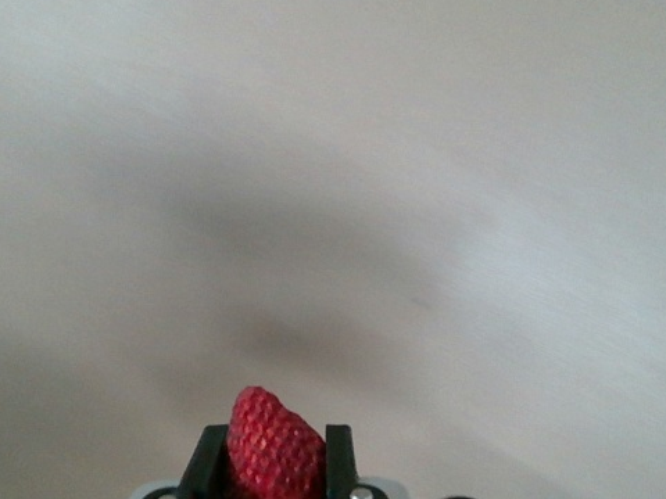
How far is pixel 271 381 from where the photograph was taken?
10.00 inches

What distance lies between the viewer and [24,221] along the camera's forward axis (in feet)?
0.88

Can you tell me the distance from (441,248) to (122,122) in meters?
0.16

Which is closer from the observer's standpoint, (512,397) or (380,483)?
(380,483)

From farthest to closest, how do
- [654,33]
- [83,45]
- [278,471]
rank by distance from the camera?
[83,45] → [654,33] → [278,471]

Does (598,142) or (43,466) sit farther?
(43,466)

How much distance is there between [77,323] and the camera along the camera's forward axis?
26.5 centimetres

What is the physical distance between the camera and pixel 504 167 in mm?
238

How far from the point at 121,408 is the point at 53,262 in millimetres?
81

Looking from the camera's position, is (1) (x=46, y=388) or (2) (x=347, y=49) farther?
(1) (x=46, y=388)

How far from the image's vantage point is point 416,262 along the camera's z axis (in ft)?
0.80

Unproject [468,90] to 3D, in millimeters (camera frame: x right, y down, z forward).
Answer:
(59, -70, 239)

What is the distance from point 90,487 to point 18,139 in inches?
7.15

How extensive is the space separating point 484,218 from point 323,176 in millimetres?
74

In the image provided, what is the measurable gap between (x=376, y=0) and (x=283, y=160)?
0.08 m

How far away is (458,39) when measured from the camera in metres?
0.24

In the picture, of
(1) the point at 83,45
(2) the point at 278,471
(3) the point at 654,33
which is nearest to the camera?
(2) the point at 278,471

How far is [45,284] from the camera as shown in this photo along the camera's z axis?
0.875 ft

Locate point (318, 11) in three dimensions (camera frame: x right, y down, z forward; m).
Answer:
(-0.007, -0.109, 0.246)

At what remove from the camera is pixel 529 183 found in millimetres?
237

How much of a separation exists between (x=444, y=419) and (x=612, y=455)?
73mm

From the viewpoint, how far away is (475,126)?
239 millimetres

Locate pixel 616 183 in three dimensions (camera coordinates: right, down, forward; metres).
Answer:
(0.121, -0.028, 0.233)
